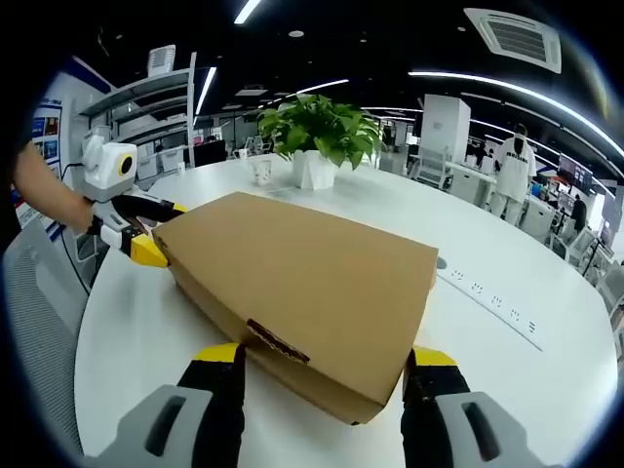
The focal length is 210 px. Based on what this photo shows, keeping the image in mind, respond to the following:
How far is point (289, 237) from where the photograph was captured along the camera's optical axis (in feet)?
0.560

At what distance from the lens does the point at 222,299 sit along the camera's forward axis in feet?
0.367

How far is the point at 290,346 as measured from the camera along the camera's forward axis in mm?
89

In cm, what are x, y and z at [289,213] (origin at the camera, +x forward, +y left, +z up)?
(21.1, 3.4, 4.0)

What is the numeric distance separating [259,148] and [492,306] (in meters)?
5.897

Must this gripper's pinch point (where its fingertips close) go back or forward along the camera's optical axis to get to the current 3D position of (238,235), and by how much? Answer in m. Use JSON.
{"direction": "forward", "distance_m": 0.044}

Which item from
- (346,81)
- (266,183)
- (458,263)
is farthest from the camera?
(346,81)

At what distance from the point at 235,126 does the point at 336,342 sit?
23.640ft

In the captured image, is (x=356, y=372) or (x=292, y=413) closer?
(x=356, y=372)

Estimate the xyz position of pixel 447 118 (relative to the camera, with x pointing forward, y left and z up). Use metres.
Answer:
(3.588, -3.074, 3.278)

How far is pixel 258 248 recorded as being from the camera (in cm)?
15.6

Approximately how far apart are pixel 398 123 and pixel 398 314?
656.6 cm

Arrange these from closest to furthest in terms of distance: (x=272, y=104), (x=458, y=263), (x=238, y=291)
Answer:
1. (x=238, y=291)
2. (x=458, y=263)
3. (x=272, y=104)

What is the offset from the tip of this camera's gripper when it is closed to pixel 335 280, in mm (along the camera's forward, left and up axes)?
(0, 3, 37)

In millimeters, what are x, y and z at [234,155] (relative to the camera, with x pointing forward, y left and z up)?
(4572, 2268, 2486)

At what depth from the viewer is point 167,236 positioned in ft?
0.562

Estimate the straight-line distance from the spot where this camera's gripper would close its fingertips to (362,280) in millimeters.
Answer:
40

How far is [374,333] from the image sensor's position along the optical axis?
95 millimetres

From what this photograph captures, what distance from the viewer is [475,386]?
13.1 centimetres

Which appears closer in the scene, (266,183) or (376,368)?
(376,368)

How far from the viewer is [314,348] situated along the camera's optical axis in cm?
8.8

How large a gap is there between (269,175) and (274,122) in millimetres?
209

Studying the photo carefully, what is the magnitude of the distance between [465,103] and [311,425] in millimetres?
6251

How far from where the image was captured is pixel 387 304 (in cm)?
11.1

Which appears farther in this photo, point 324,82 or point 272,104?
point 272,104

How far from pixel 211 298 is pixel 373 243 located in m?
0.132

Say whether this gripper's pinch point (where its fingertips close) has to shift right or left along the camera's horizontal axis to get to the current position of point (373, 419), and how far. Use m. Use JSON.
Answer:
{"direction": "right", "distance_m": 0.031}
